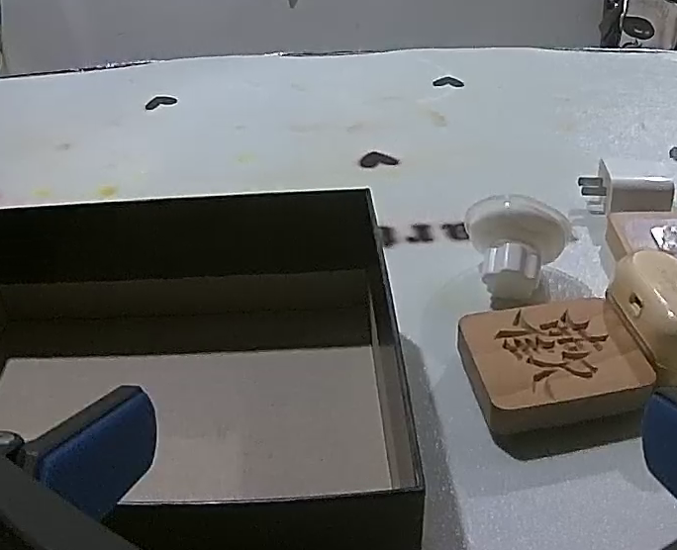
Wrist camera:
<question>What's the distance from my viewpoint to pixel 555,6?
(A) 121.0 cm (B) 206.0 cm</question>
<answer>A</answer>
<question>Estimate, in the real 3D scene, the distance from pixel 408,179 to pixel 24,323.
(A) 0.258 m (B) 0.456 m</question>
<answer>A</answer>
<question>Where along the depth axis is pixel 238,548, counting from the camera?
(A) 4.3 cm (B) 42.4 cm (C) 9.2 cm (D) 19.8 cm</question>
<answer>D</answer>
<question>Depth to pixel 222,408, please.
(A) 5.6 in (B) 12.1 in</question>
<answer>B</answer>
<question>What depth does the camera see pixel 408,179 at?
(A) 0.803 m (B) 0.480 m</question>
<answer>B</answer>
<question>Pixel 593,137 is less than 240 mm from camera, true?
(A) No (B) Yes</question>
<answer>A</answer>
